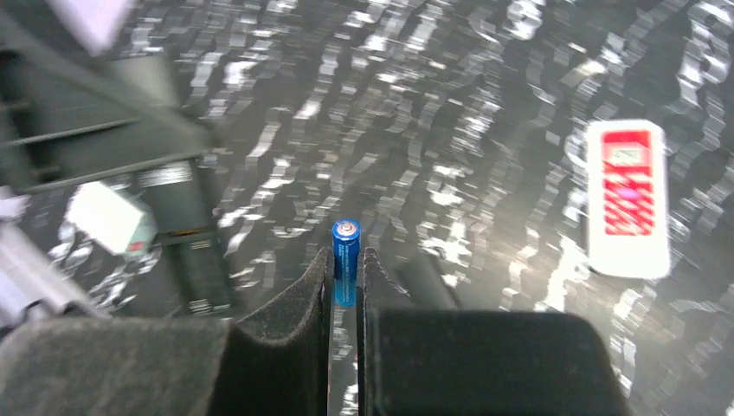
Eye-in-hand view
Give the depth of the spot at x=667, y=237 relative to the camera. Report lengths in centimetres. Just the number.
31.3
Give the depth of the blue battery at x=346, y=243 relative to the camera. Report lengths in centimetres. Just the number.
13.3
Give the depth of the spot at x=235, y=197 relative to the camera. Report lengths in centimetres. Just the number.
45.4
